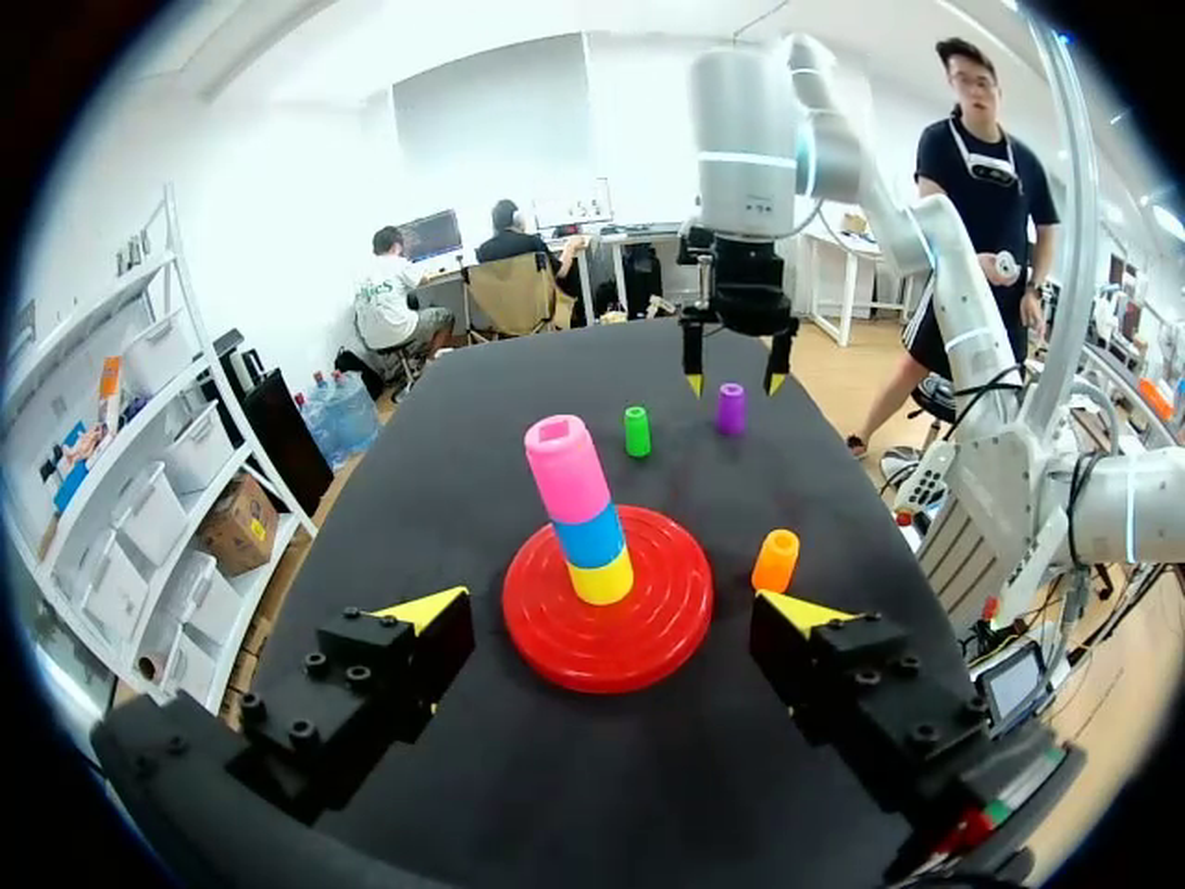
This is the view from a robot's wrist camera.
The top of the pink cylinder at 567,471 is 16.8 centimetres above the table.
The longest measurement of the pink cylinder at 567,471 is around 6.2 centimetres.
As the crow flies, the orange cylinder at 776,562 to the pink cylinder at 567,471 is 17.2 centimetres.
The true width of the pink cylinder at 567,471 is 3.7 centimetres.
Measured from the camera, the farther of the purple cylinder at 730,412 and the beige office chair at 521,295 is the beige office chair.
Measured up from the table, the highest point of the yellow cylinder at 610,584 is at 6.2 centimetres.
